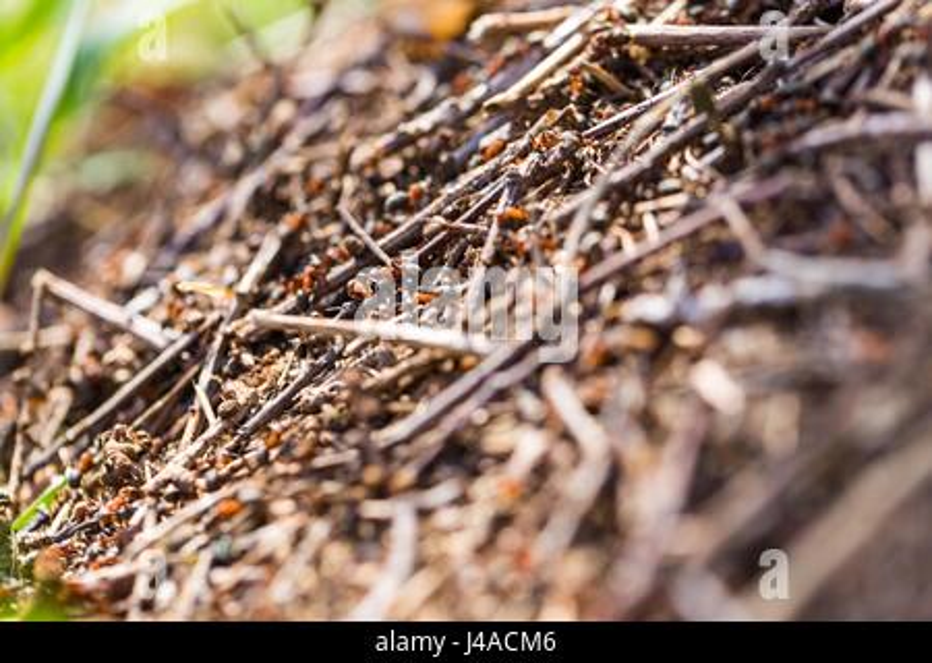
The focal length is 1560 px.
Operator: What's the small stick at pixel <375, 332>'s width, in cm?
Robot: Roughly 0.3 cm.
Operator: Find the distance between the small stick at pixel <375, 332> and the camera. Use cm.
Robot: Maybe 38.2 cm.
